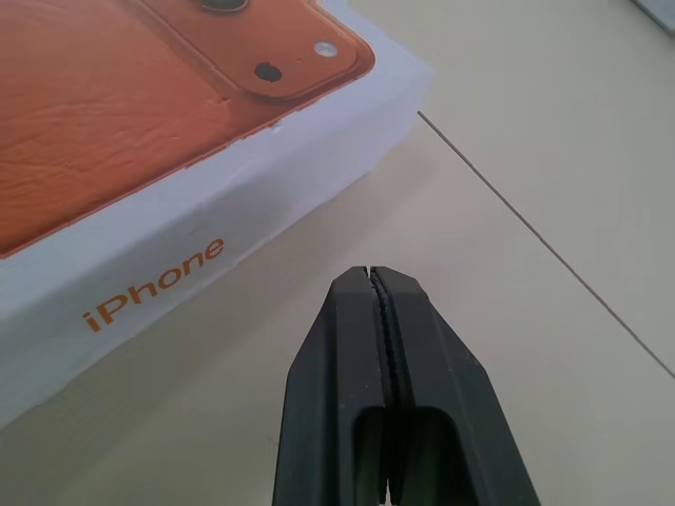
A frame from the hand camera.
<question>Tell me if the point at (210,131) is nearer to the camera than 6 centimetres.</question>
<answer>no</answer>
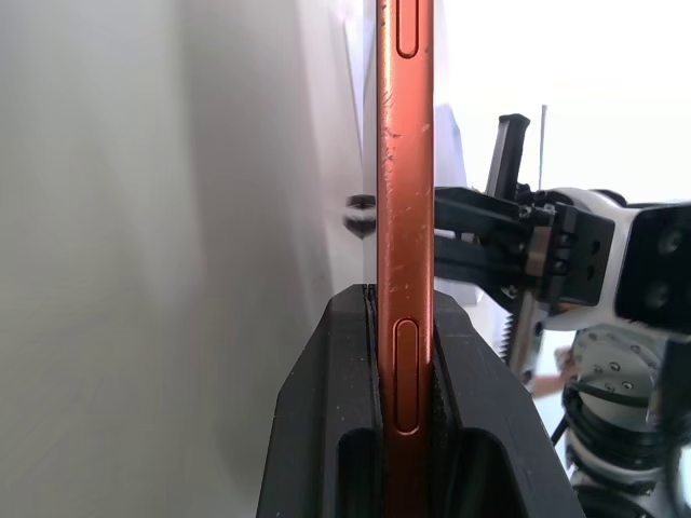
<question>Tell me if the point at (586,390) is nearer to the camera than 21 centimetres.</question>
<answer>no</answer>
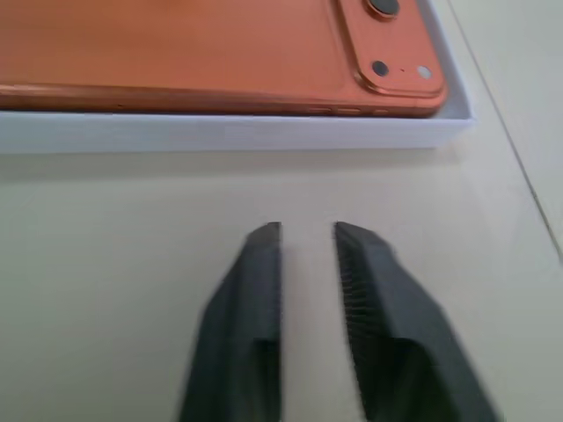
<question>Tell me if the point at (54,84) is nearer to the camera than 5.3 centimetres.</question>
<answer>no</answer>
